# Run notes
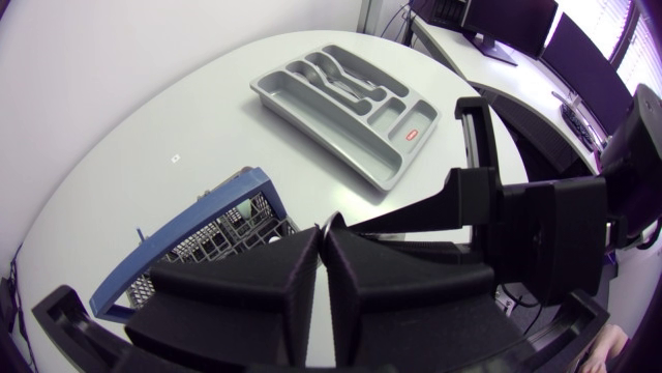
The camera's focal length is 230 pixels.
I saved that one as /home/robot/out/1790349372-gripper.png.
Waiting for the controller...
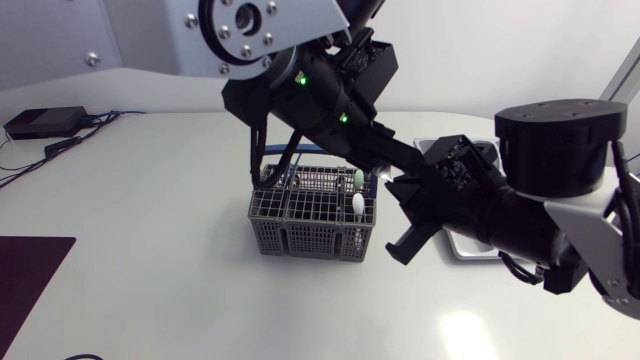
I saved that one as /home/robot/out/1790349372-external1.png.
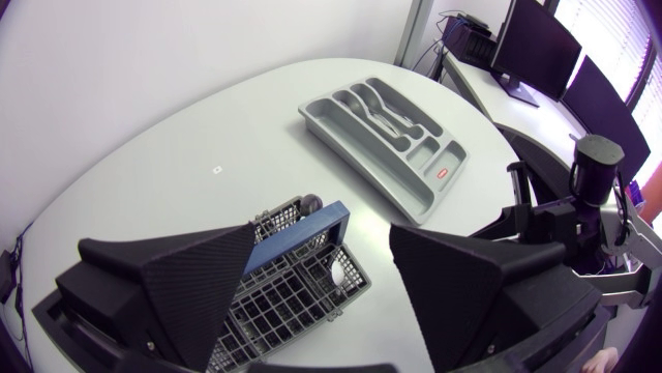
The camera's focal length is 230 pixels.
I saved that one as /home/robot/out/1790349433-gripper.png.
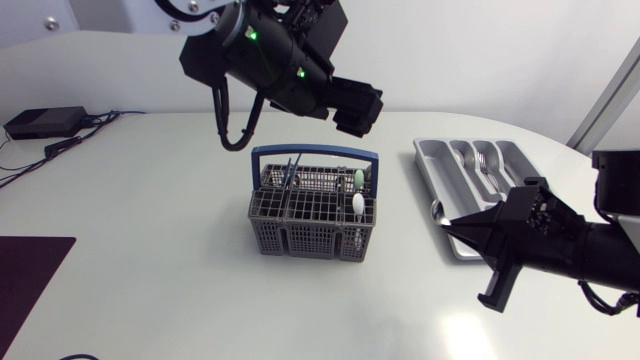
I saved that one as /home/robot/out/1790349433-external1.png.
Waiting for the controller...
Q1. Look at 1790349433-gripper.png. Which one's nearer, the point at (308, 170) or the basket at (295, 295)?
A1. Should be the basket at (295, 295).

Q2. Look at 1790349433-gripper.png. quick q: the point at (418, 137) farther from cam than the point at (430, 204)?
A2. Yes.

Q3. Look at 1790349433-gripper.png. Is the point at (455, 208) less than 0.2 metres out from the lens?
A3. No.

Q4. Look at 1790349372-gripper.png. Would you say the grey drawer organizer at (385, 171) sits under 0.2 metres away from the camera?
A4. No.

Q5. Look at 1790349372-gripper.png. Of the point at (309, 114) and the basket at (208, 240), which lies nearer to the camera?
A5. Looks like the basket at (208, 240).

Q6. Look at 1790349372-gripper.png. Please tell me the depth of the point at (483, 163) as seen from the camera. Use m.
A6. The camera is 0.112 metres from the point at (483, 163).

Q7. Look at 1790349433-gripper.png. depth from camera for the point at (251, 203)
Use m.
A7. I'd estimate 0.422 metres.

